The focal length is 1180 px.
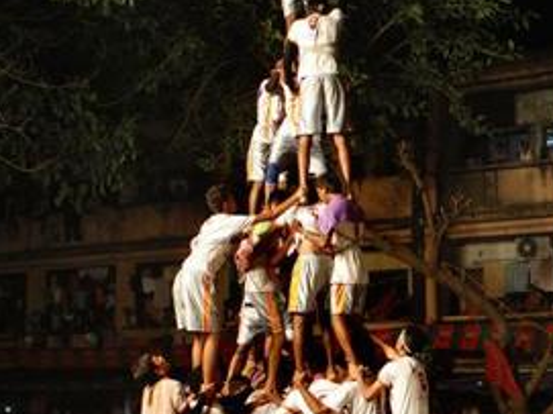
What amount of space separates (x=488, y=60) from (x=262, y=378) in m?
9.51

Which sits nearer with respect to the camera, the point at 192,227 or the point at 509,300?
the point at 509,300

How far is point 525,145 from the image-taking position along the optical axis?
980 inches

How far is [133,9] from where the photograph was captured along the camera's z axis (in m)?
15.8

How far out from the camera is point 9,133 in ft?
58.6

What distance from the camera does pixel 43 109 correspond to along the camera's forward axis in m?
17.5

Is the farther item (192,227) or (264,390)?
(192,227)

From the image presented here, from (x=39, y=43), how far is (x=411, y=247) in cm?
1066

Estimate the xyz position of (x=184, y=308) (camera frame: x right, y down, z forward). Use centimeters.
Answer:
(-86, 97, 1122)

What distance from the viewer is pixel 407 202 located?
25534mm

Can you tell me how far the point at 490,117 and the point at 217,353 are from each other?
1539 cm

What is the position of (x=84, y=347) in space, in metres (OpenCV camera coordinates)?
(-4.33, 3.19, 26.98)

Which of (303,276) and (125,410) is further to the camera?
(125,410)

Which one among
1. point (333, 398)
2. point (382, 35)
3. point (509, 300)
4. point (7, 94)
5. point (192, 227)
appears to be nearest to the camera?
point (333, 398)

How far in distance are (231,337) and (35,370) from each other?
1674 cm

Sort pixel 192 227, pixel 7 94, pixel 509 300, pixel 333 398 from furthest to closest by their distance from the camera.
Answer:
pixel 192 227
pixel 509 300
pixel 7 94
pixel 333 398

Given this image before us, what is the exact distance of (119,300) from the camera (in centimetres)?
3001

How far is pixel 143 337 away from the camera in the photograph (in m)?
28.3

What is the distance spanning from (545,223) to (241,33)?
8248 millimetres

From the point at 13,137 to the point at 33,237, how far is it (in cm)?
1496

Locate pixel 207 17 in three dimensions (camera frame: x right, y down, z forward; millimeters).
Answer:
(-1087, -2996, 18934)

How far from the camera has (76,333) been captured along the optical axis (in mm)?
30013

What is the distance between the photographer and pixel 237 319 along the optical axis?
13.4m
